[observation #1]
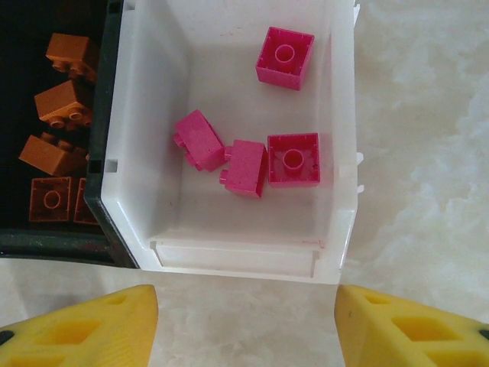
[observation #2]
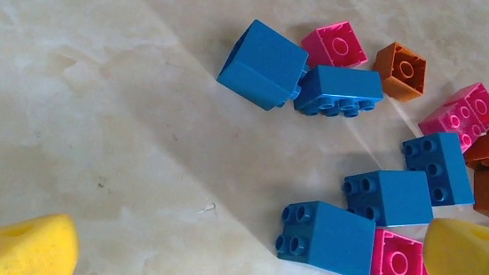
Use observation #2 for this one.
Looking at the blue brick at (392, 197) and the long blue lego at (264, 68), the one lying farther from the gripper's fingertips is the blue brick.
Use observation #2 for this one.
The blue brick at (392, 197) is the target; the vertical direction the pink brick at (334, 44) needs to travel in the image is down.
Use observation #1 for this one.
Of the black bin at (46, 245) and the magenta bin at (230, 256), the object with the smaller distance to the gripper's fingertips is the magenta bin.
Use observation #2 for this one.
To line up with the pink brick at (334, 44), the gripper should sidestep right.
